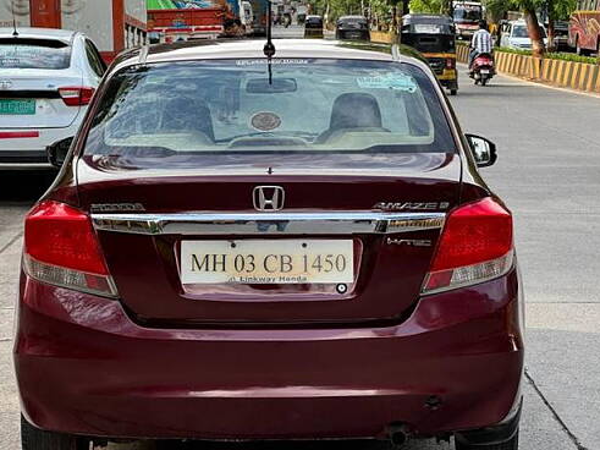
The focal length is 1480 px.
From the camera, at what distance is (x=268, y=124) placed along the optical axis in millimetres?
5000

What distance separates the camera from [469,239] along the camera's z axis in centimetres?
448

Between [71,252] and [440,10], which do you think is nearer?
[71,252]

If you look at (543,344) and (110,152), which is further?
(543,344)

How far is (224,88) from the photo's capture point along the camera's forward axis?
5150mm

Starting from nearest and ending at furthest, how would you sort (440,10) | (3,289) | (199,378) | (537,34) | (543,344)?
(199,378)
(543,344)
(3,289)
(537,34)
(440,10)

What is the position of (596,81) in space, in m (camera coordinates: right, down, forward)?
(7.11, -3.44, 35.49)

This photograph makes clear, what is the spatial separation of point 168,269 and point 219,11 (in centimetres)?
3105

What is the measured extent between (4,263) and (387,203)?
19.4 ft

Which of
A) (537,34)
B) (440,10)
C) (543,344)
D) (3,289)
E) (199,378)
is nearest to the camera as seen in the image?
(199,378)

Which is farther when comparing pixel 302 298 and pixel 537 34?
pixel 537 34

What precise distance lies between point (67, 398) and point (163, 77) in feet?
4.30

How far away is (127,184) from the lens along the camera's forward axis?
445 centimetres

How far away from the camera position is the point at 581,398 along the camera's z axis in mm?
6239

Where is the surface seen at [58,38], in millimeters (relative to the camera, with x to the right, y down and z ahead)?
(-2195, -1691, 13500)

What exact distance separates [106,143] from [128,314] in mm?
716

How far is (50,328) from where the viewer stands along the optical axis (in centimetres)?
445

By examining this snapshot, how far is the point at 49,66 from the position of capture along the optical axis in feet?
42.7

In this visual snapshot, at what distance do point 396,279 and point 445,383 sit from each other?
34 cm

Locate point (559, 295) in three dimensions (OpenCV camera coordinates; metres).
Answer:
(1.51, 0.41, 8.64)

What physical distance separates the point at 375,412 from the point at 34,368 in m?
1.03

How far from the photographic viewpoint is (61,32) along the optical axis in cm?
1391

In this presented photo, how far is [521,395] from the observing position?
464 centimetres
